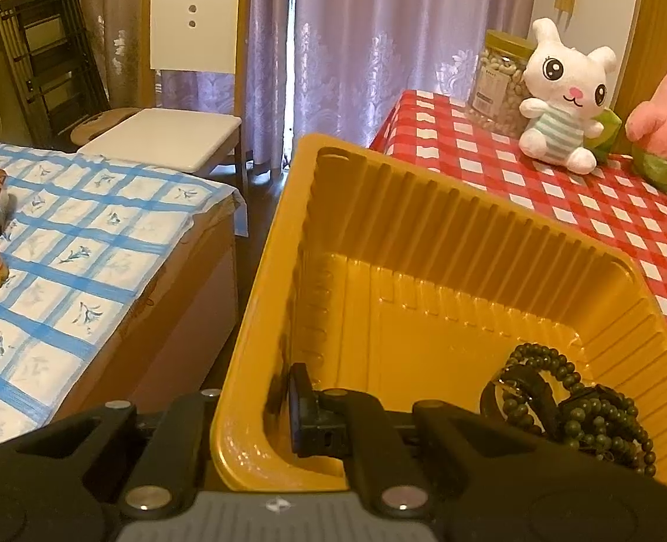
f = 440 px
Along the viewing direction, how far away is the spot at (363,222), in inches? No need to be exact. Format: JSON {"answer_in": 11}
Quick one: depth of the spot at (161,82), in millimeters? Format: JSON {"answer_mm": 1566}
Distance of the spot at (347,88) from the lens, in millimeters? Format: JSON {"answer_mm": 1504}
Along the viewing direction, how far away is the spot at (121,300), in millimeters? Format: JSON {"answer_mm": 624}
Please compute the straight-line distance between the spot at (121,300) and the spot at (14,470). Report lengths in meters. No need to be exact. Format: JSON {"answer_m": 0.63}
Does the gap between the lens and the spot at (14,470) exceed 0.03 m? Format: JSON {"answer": true}
